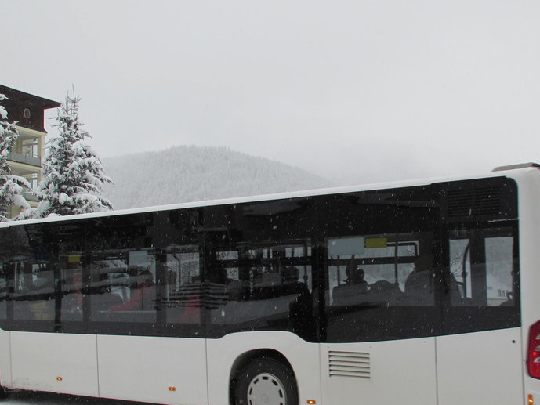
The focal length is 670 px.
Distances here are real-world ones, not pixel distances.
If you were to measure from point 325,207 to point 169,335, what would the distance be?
2838mm

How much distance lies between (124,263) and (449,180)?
471 centimetres

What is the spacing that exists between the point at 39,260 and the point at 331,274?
514 centimetres

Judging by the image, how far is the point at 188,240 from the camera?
859 centimetres

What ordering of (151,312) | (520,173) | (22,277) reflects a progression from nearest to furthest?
(520,173) < (151,312) < (22,277)

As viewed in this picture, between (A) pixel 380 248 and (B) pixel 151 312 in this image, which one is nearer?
(A) pixel 380 248

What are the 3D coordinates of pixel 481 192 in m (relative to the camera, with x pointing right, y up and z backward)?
(2.04, 0.10, -6.36)

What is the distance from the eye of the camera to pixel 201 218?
8.49m

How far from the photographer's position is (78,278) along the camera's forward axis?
32.1 feet

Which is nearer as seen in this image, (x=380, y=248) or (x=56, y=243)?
(x=380, y=248)

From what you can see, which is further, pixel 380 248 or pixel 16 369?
pixel 16 369

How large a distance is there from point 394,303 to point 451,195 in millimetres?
1249

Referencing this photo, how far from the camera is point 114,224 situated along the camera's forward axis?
939 centimetres

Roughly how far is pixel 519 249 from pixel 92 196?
1143 inches

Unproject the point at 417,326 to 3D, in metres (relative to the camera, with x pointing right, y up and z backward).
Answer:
(1.49, -1.25, -6.60)

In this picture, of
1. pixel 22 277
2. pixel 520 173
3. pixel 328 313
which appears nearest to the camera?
pixel 520 173

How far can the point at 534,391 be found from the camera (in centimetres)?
585

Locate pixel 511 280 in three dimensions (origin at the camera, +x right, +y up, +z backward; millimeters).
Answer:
(2247, -725, -6051)

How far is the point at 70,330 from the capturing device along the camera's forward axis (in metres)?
9.84

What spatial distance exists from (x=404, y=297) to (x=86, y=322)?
16.5ft

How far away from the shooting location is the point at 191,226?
28.2 ft

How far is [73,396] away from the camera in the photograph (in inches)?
454

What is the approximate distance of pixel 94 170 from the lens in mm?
34151
